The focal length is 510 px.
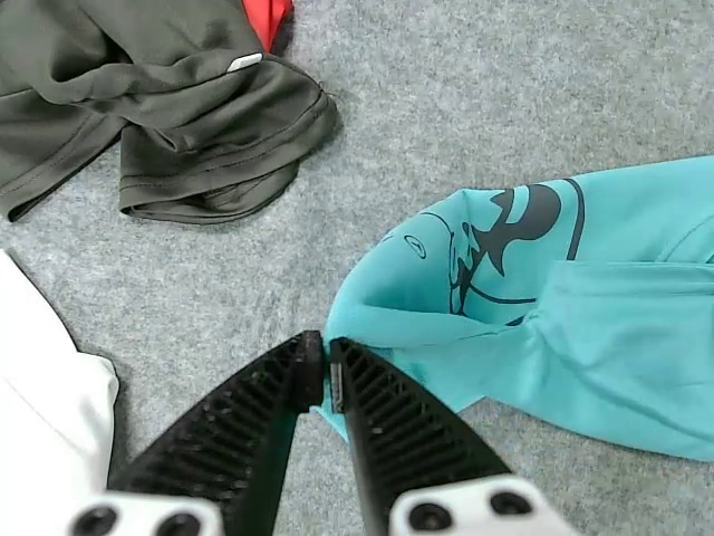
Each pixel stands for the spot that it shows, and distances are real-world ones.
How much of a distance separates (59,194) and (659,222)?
1.121 ft

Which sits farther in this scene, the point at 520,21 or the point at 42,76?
the point at 520,21

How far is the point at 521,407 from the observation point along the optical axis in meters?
0.260

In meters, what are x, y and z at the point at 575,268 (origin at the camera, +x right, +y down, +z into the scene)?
(0.121, 0.003, 0.265)

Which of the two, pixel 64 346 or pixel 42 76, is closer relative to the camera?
pixel 42 76

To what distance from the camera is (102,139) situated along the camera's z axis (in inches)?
11.97

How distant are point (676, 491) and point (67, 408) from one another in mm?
347

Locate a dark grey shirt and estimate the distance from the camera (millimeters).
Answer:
(144,102), 248 millimeters

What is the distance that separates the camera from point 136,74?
0.794 ft

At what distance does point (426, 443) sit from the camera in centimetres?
9.2

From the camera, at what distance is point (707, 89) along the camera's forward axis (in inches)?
12.28

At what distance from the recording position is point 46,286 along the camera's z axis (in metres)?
0.307

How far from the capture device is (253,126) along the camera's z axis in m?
0.284

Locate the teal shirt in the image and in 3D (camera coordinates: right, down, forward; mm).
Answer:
(536,303), at (102, 21, 270)

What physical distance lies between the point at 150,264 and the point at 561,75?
27.7 centimetres

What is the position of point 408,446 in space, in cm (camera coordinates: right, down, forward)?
(1.2, 3.3, 9.2)

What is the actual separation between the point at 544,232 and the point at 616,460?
14.0 centimetres

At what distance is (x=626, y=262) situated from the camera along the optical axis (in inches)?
10.32
